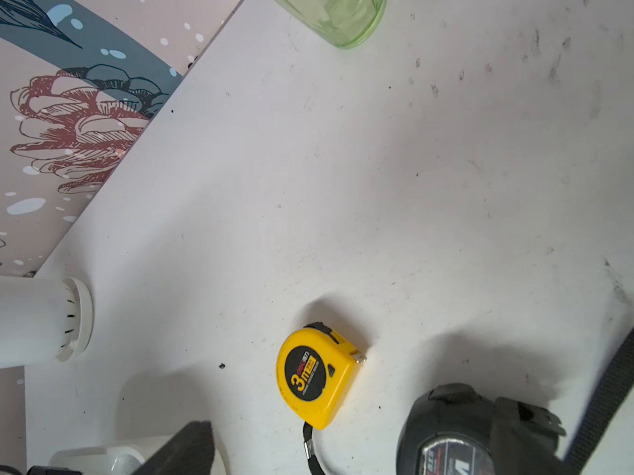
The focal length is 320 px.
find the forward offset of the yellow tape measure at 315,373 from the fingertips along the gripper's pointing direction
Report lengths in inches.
The yellow tape measure at 315,373 is 3.8 inches ahead.
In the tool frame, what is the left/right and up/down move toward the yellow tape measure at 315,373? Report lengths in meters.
Shift 0.024 meters to the left and 0.073 meters down.
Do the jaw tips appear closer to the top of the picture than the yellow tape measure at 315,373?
No.
